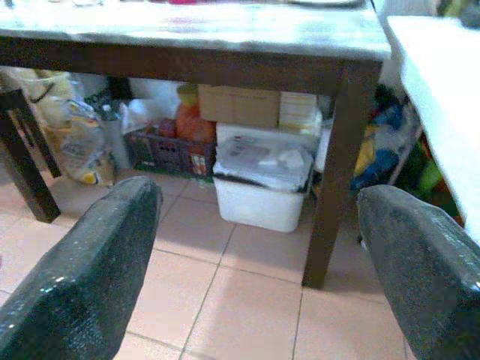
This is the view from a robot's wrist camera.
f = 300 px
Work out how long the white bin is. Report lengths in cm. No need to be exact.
Roughly 28 cm
